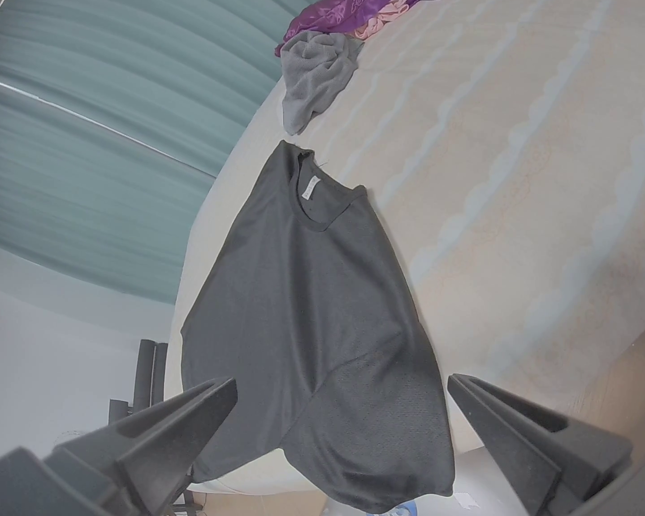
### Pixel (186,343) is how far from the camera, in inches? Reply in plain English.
That's 22.5 inches.

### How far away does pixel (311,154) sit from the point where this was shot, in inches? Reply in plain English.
Pixel (311,154) sits about 13.3 inches away.

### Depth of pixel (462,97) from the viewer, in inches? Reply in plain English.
Its depth is about 6.3 inches.

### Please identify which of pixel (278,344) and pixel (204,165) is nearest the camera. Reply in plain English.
I'd say pixel (278,344).

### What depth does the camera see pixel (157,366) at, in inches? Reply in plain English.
Pixel (157,366) sits about 71.1 inches away.

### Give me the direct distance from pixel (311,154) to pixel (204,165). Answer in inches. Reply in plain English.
Around 60.3 inches.

